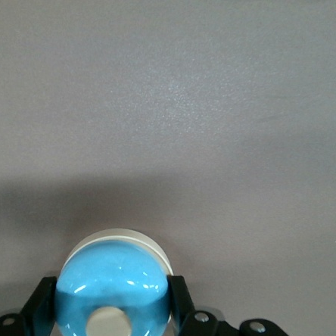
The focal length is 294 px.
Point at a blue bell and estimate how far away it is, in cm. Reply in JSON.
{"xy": [113, 295], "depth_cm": 12.6}
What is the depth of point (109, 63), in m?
0.15
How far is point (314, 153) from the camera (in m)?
0.16
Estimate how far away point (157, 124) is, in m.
0.15
